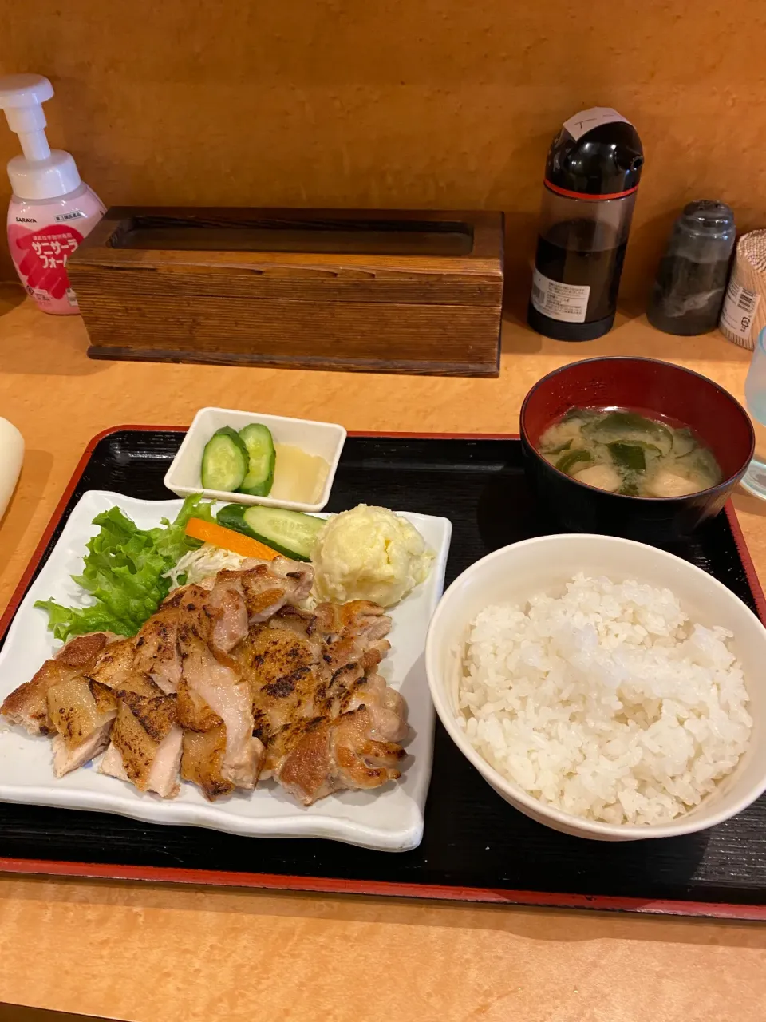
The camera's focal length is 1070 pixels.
Distance of pixel (231, 558) from the lens?
[A] 52.8 cm [B] 101.3 cm
A
What's the depth to the white rice bowl at pixel (604, 700)?
[A] 241.7 cm [B] 136.3 cm [C] 76.8 cm [D] 43.3 cm
D
dist the red lacquer soup bowl at pixel (648, 401) to the small white dish at pixel (280, 433)?
[A] 73.2 cm [B] 19.9 cm [C] 38.2 cm
B
What distance separates the white rice bowl at pixel (604, 700) from the black plastic soy sauce dispenser at pixel (584, 225)?
[A] 14.0 cm [B] 30.1 cm
B
Distance between the wooden chopstick box at pixel (294, 287) and pixel (523, 621) please
[A] 26.3 cm [B] 13.7 cm
A
